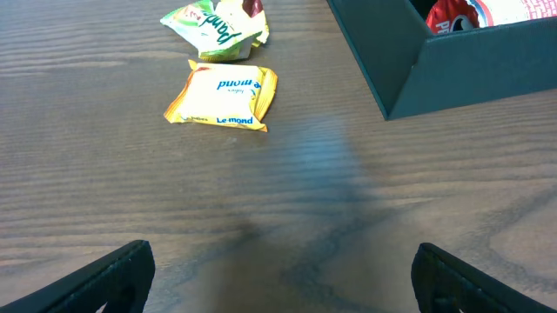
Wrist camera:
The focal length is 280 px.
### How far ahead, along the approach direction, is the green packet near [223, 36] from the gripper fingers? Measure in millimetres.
Still 186 millimetres.

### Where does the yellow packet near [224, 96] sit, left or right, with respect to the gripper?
It's left for the yellow packet near [224, 96].

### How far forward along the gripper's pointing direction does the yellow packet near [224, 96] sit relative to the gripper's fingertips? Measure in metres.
Estimated 0.144 metres.

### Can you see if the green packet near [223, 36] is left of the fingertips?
yes

